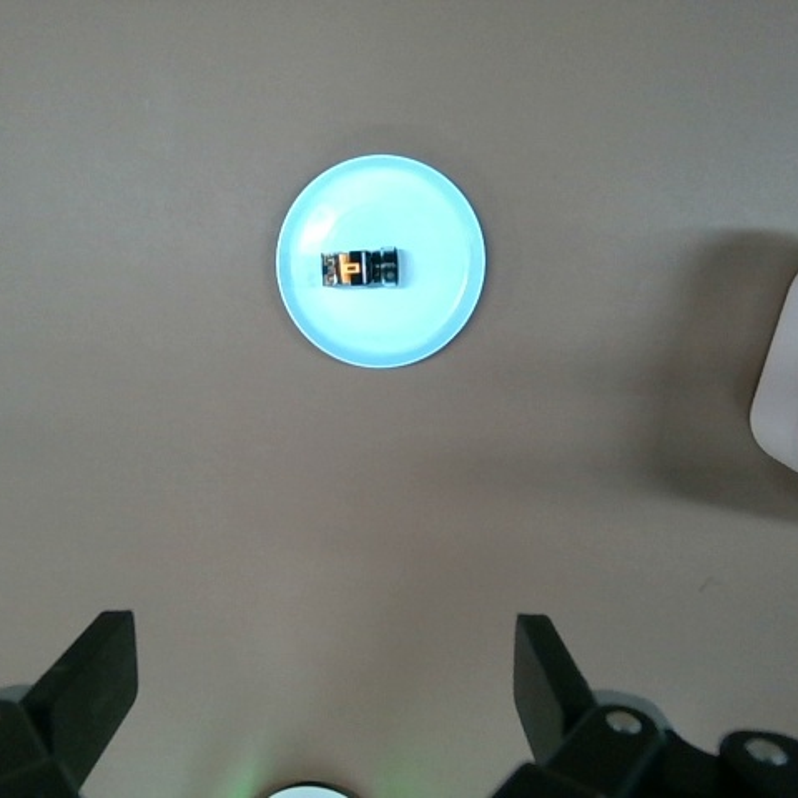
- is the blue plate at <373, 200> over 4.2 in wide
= yes
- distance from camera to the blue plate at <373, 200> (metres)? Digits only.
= 0.572
